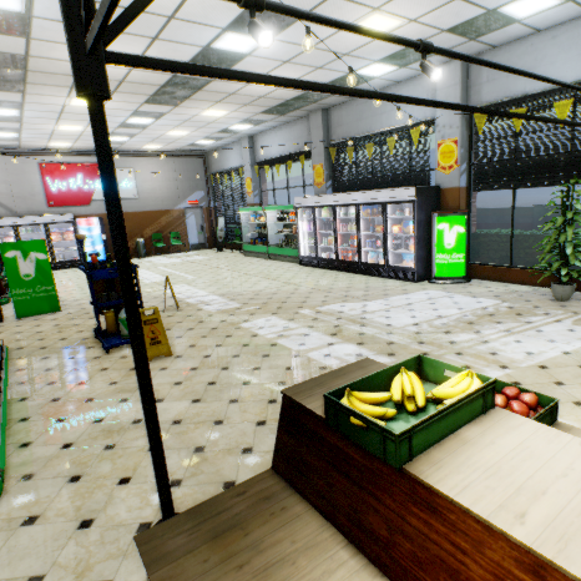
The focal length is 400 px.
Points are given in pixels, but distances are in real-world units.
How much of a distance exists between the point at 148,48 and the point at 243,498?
7.99 m

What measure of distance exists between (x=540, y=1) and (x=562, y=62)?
1479 millimetres

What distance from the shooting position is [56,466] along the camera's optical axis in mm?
3616

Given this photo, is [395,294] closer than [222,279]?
Yes

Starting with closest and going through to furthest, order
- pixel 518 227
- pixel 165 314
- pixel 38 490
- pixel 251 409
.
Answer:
1. pixel 38 490
2. pixel 251 409
3. pixel 165 314
4. pixel 518 227

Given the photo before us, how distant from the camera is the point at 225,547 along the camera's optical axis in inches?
77.4

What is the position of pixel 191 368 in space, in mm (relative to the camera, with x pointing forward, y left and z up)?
(5542, 1326, -1066)

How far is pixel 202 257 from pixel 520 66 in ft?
46.1

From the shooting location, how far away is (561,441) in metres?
1.70

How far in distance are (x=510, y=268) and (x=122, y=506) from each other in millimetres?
8647

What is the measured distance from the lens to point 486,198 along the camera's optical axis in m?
30.9

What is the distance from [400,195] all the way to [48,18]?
7251mm

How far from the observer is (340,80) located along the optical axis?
391 inches

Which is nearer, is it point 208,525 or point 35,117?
point 208,525

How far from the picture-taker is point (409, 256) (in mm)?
9785

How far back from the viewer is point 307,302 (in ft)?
28.3

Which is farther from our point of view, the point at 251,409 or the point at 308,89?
the point at 251,409

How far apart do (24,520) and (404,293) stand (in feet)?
24.1

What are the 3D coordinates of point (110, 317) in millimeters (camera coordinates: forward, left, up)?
(7041, 3027, -463)

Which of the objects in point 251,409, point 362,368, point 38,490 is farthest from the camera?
point 251,409

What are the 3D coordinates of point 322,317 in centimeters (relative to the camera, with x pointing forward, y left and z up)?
(741, -62, -51)

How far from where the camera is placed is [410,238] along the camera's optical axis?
9.84 metres

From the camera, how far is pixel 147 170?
65.6ft
